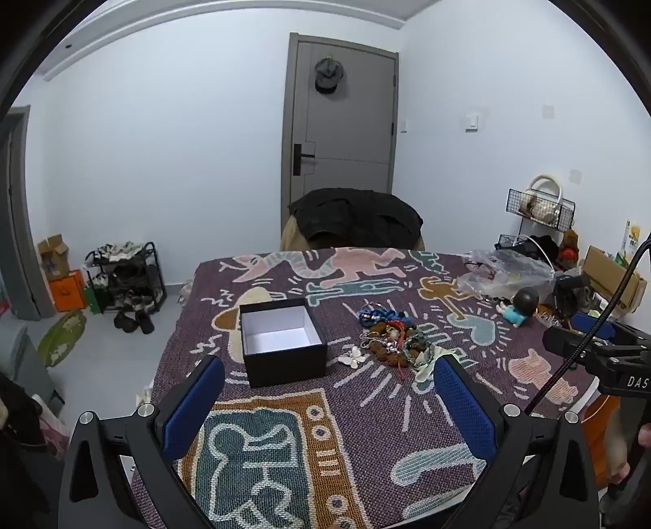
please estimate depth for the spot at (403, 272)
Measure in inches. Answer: Its depth is about 25.4 in.
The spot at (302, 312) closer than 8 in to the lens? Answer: No
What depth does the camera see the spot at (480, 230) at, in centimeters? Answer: About 109.1 cm.
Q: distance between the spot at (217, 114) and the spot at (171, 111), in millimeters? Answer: Approximately 362 mm.
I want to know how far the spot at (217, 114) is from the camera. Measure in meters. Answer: 1.321 m, roughly.
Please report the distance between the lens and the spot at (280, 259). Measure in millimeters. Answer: 633 mm or so.
